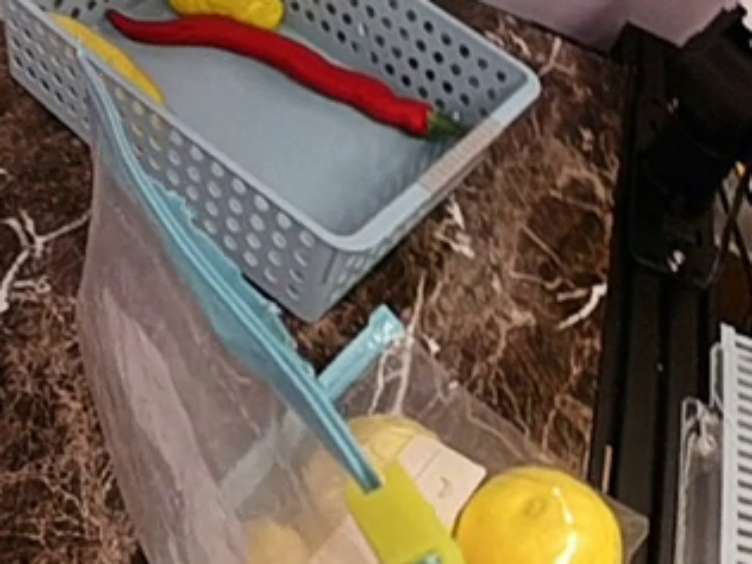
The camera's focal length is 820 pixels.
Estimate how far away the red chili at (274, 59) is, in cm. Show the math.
Real span ≈ 21.7 cm
Edges: (161, 21), (456, 121)
Span in the image = √((456 − 161)² + (121 − 21)²) = 311 px
Depth = focal length × real span ÷ span in the image = 820 × 21.7 ÷ 311 = 57.2 cm
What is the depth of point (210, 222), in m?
0.42
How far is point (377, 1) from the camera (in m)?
0.54
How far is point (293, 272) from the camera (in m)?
0.41
